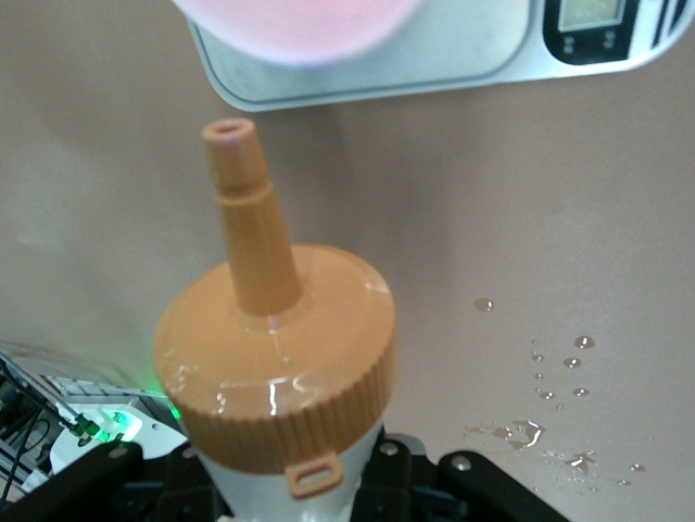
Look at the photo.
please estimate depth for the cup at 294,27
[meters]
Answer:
0.176 meters
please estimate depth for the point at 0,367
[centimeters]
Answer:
56.9 centimeters
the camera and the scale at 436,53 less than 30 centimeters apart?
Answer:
yep
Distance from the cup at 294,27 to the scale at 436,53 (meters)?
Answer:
0.060 meters
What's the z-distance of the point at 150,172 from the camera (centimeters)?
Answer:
29.6 centimeters
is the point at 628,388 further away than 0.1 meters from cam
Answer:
yep
